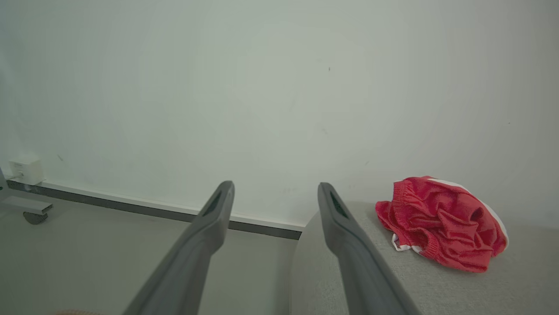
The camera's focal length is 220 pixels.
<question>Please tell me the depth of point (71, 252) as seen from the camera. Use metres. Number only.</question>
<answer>0.626</answer>
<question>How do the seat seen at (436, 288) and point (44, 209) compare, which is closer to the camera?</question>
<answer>seat seen at (436, 288)</answer>
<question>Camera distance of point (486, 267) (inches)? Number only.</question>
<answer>10.9</answer>
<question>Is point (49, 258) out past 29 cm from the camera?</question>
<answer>Yes.</answer>
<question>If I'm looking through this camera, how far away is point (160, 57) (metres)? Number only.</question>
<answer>0.588</answer>
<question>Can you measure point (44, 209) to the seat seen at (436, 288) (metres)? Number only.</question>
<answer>1.049</answer>
